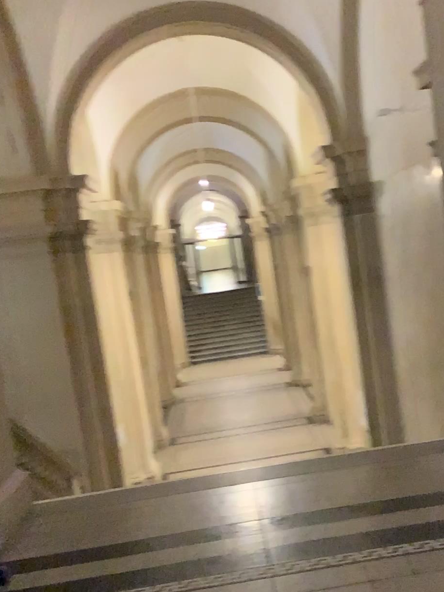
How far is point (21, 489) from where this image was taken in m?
4.62

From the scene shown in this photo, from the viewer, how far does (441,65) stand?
433cm

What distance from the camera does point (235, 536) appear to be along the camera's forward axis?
155 inches

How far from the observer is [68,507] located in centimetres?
483

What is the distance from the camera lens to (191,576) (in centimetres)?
352

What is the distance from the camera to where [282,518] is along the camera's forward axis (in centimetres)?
408

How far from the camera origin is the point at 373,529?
3.74 m

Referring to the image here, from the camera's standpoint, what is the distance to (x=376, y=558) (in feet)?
11.1
